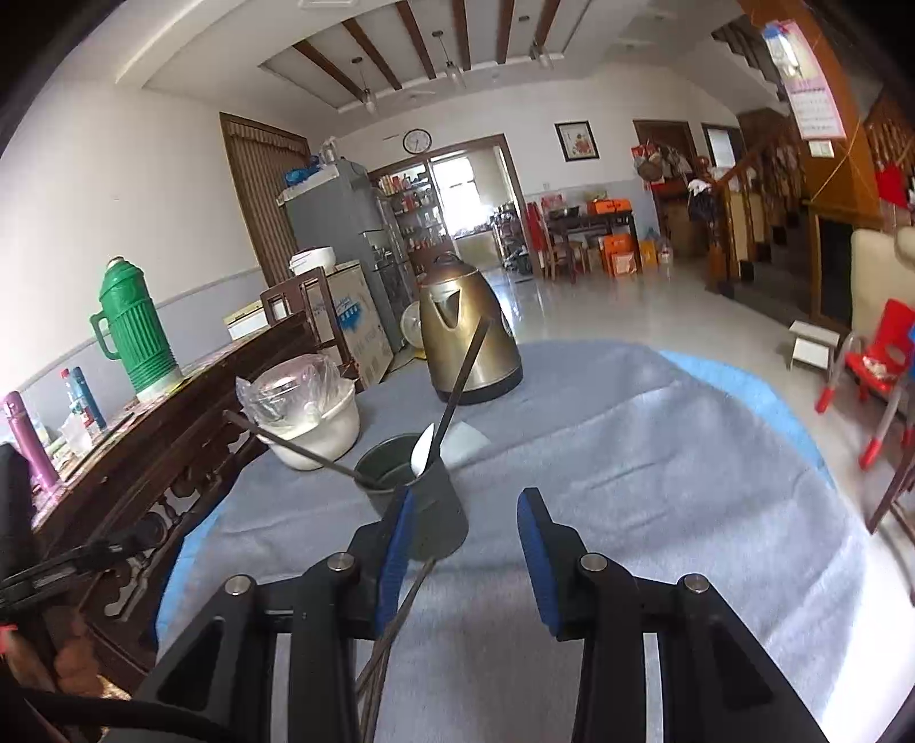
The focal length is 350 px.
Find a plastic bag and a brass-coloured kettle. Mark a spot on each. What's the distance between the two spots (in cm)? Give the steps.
Plastic bag: pixel (290, 398), depth: about 45.5 cm
Brass-coloured kettle: pixel (456, 295), depth: about 49.8 cm
Offset in the image plane: about 27.8 cm
Depth offset = 49.8 - 45.5 = 4.3 cm
Straight-line distance = sqrt(offset in the image plane^2 + depth offset^2) = sqrt(27.8^2 + 4.3^2) = 28.1 cm
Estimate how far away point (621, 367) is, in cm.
49.9
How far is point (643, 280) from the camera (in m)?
3.124
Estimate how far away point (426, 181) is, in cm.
383.3
